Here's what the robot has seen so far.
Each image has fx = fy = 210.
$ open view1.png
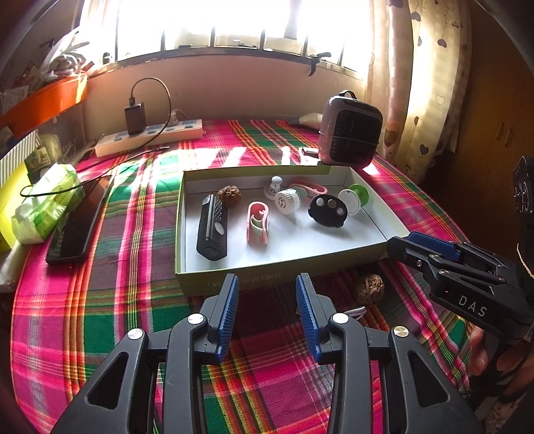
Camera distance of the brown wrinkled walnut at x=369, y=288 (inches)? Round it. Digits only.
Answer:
6
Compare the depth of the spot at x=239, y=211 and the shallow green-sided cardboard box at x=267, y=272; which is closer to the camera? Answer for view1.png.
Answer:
shallow green-sided cardboard box at x=267, y=272
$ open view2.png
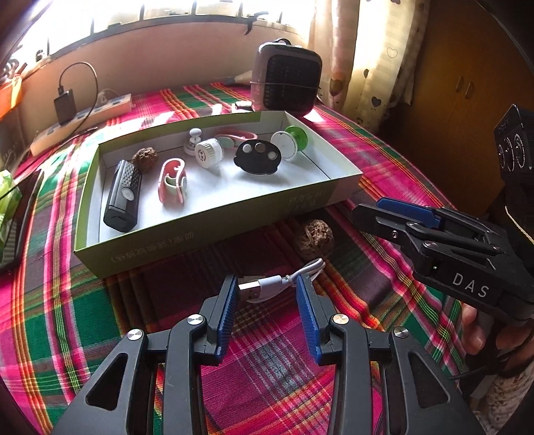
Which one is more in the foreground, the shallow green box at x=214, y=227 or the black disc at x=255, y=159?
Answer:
shallow green box
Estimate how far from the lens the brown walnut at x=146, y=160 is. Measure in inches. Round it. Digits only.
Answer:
7
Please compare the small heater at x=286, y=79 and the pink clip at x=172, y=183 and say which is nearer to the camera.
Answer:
pink clip
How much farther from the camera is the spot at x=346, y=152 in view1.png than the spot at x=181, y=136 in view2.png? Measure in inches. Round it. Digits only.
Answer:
5
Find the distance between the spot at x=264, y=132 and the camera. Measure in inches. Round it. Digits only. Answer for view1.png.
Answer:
18
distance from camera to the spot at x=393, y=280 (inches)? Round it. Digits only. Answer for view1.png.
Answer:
8
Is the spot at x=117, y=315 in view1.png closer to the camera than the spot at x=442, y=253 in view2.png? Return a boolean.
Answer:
false
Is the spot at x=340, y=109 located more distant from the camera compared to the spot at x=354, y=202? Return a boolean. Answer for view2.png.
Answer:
true
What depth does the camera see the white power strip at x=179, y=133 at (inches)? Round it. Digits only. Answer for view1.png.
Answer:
15
